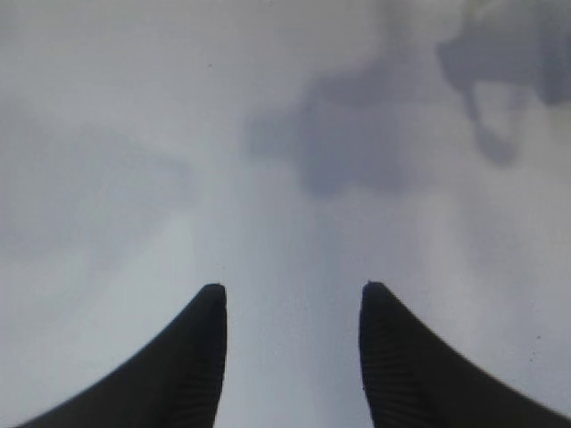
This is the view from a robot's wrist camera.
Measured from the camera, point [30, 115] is 23 centimeters away.
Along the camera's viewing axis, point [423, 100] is 25 centimeters out.
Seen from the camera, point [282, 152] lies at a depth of 24 centimeters.
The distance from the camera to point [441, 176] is 25 centimeters.
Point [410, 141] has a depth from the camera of 25 centimeters.
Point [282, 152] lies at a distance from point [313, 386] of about 13 centimeters.
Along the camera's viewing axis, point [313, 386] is 25 centimeters out.
